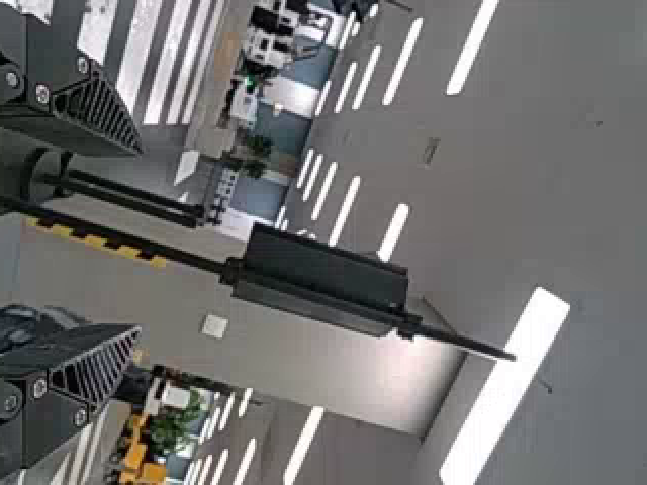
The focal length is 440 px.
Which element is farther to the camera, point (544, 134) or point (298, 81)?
point (298, 81)

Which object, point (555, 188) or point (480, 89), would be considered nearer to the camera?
point (555, 188)

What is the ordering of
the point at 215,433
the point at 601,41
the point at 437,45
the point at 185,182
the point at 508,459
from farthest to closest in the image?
the point at 215,433 > the point at 185,182 > the point at 437,45 > the point at 601,41 > the point at 508,459

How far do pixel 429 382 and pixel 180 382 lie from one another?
690.0cm

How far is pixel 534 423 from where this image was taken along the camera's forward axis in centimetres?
208.4

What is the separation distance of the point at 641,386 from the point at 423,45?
4.81 meters

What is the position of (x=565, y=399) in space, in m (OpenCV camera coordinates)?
(1.041, 0.680, 1.976)

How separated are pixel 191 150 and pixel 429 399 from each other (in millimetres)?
5193

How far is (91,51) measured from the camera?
235.5 cm

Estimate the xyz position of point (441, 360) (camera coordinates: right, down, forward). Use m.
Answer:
(0.707, 0.716, 2.709)

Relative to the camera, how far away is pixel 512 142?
9.783 ft

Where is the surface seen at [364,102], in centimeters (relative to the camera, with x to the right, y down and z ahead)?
(69.6, -242.0, 758.3)

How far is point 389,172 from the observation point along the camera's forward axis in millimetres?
5204

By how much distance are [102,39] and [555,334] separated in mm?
2898

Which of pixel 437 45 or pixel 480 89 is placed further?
pixel 437 45

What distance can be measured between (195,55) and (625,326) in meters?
4.84

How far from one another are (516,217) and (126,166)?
305.7 cm

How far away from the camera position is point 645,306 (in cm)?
177.7

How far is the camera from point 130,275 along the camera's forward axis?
7.664 feet

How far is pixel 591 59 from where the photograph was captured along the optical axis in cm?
251.7

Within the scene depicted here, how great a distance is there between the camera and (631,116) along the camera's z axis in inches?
83.95

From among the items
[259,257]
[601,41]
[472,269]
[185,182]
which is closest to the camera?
[259,257]

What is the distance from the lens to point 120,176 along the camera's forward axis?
357.6cm
